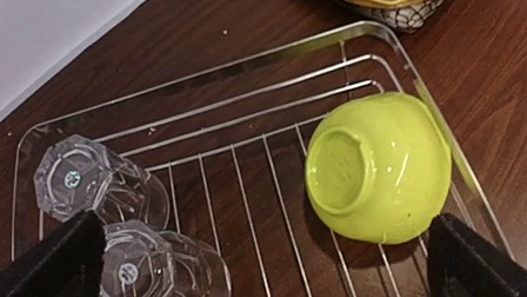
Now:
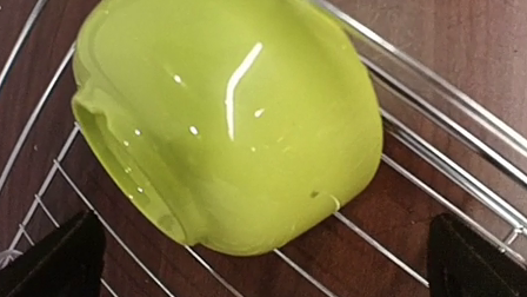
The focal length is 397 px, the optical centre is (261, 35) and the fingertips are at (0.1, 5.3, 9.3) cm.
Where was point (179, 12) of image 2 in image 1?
[404, 124]
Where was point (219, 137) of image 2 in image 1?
[395, 172]
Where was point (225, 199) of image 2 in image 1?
[382, 197]
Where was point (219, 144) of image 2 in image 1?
[394, 174]
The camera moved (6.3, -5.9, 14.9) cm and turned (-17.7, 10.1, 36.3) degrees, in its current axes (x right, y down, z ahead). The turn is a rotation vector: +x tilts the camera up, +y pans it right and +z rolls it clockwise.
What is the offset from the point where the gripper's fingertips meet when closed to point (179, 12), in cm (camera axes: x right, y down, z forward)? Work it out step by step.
Match in image 1: (404, 124)
Lens distortion: too large to triangulate
Depth by eye ≈ 9.3 cm
Right of the camera = (x − centre x) × depth / focal length = (179 − 261) × 9.3 / 397 = -1.9 cm
Down from the camera = (y − centre y) × depth / focal length = (12 − 35) × 9.3 / 397 = -0.5 cm
Offset = (right, down, depth) − fingertips = (-1.9, -0.5, 9.3) − (0.1, 5.3, 9.3) = (-2.0, -5.8, 0.0) cm
Would the fingertips close on that exact spot? no
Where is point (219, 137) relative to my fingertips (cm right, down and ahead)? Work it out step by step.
Match in image 1: (395, 172)
Lens distortion: noticeable, but triangulation still works here
Without the rotation = (395, 172) rotated by (17.7, -10.1, -36.3) degrees = (336, -28)
Shift in y = -28 − 137 = -165 px
Pixels from centre = -28 − 35 = -63 px
Depth = (focal length × move down − pixels from centre × move ahead) / shift = (397 × (-5.9) − (-63) × 14.9) / (-165) = (-2342.3 − (-938.7)) / (-165) = -1403.6 / (-165) = 8.5 cm
Right of the camera = (x − centre x) × depth / focal length = (219 − 261) × 8.5 / 397 = -0.9 cm
Down from the camera = (y − centre y) × depth / focal length = (137 − 35) × 8.5 / 397 = 2.2 cm
Offset = (right, down, depth) − fingertips = (-0.9, 2.2, 8.5) − (0.1, 5.3, 9.3) = (-1.0, -3.1, -0.8) cm
Would the fingertips close on that exact spot? no
